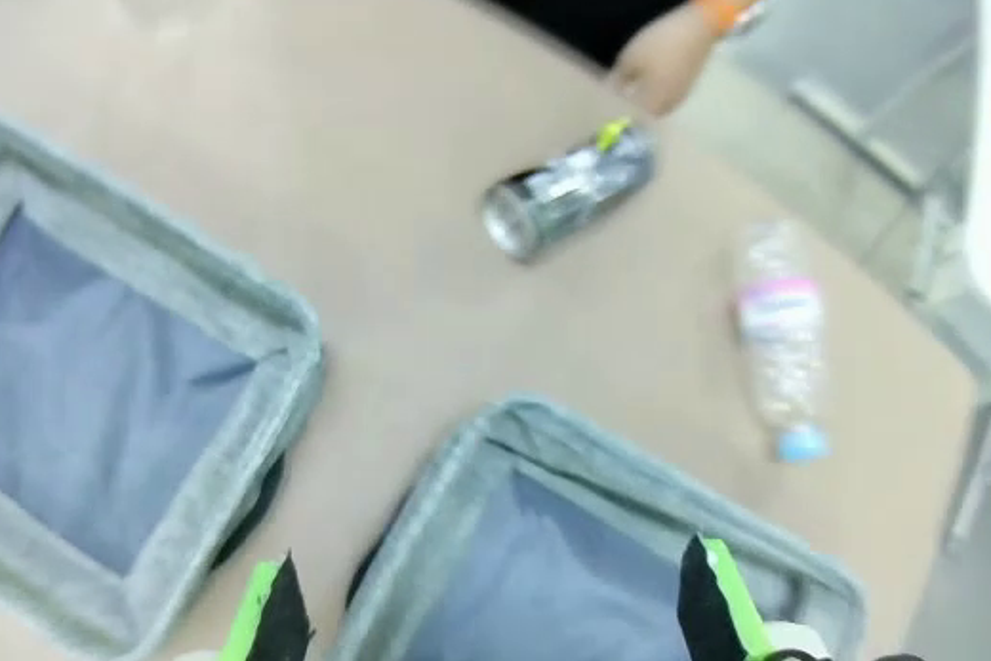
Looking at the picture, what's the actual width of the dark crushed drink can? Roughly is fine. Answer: 5 cm
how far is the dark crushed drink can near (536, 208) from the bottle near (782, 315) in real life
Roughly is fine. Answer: 19 cm
